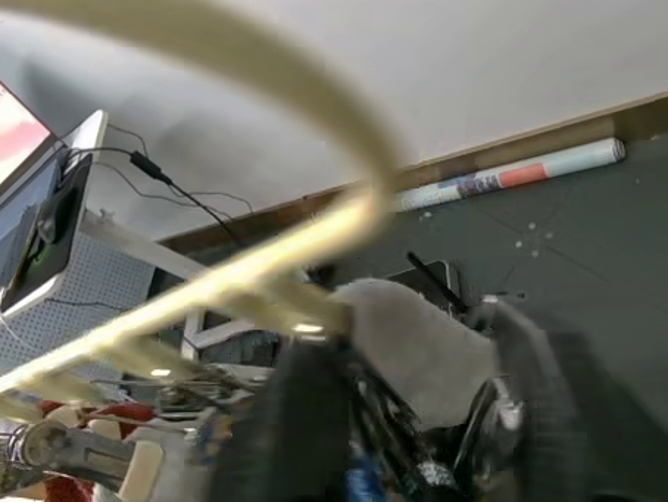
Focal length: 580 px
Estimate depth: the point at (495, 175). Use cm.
117.5 cm.

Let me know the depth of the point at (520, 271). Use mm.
1102 mm.

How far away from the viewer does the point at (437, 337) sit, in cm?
9.6 cm.

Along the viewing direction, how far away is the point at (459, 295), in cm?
115.8 cm.

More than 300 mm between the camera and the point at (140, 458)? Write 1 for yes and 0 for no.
0

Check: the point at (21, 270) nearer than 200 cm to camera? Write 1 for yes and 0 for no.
1

